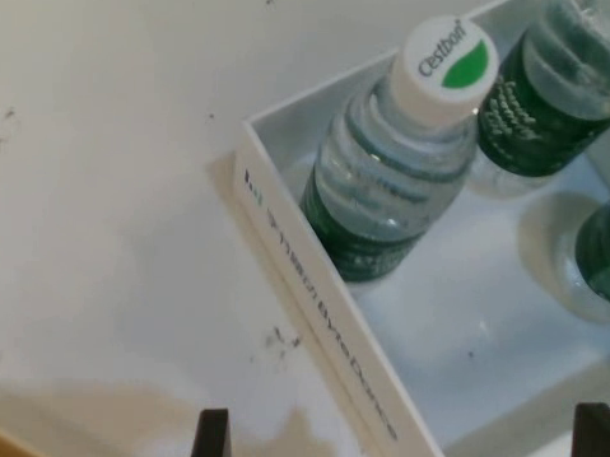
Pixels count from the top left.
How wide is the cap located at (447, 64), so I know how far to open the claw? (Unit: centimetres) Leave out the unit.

3.1

